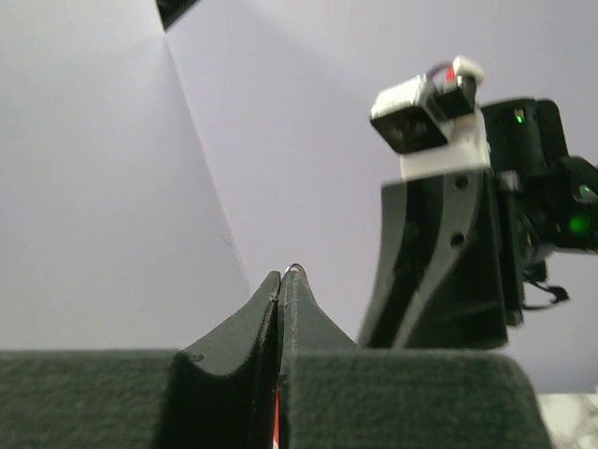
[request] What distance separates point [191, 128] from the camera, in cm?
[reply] Approximately 97.9 cm.
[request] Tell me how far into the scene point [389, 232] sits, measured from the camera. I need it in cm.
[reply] Estimated at 24.9 cm.
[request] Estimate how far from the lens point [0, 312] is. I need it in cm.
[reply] It's 57.7 cm away.
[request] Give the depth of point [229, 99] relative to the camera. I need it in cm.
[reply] It's about 93.7 cm away.
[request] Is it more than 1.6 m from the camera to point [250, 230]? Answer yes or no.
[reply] no
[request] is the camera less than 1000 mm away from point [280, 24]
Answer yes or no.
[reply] yes
